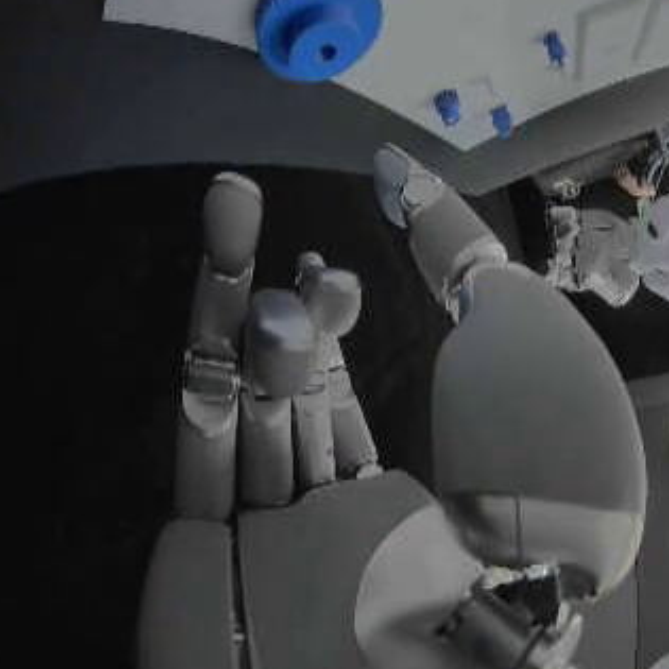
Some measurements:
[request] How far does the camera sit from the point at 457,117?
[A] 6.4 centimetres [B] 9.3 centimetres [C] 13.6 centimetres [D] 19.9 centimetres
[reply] [D] 19.9 centimetres
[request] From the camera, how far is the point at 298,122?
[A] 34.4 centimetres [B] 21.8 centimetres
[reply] [B] 21.8 centimetres
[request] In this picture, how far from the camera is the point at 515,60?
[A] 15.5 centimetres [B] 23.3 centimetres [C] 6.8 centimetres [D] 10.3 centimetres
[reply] [A] 15.5 centimetres
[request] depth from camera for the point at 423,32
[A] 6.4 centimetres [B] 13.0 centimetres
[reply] [B] 13.0 centimetres
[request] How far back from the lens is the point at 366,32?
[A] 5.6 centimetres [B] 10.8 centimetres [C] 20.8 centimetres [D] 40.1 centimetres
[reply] [B] 10.8 centimetres
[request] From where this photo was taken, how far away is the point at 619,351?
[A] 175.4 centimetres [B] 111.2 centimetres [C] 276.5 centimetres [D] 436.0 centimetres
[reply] [A] 175.4 centimetres
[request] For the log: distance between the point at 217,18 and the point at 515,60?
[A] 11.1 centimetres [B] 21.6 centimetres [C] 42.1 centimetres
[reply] [B] 21.6 centimetres
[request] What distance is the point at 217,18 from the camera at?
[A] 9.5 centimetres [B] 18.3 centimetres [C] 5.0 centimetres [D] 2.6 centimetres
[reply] [A] 9.5 centimetres
